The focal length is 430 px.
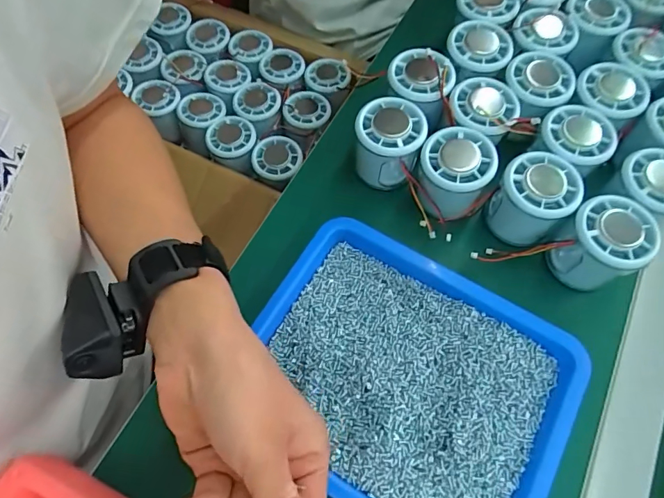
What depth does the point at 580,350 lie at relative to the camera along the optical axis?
298 mm

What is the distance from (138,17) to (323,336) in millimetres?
244

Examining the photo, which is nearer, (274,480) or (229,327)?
(274,480)

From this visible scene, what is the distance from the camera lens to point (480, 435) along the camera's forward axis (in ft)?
0.941

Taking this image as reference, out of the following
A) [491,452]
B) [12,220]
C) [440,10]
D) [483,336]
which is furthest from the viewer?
[440,10]

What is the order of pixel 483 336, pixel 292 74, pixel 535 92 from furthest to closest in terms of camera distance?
pixel 292 74
pixel 535 92
pixel 483 336

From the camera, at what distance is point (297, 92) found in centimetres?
53.9

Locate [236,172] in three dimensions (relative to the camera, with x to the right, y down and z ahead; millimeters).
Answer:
(-110, -88, 499)

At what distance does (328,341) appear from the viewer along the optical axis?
0.315 metres

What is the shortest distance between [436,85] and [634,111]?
6.29 inches

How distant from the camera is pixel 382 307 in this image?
1.086 ft

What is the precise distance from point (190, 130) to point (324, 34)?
0.276 m

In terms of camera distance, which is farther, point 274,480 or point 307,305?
point 307,305

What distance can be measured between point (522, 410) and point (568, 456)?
51 mm

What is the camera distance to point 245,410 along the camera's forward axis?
0.215m

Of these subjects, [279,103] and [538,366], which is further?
[279,103]

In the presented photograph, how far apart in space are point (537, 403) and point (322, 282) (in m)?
0.174

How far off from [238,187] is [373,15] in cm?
37.6

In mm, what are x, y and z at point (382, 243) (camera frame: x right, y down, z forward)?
(40, -4, 340)

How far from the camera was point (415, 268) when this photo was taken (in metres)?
0.335

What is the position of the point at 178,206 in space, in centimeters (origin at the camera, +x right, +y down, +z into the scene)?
(-10.8, -3.0, 30.3)

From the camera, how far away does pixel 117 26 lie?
26.2 cm

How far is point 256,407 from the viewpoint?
0.217 meters
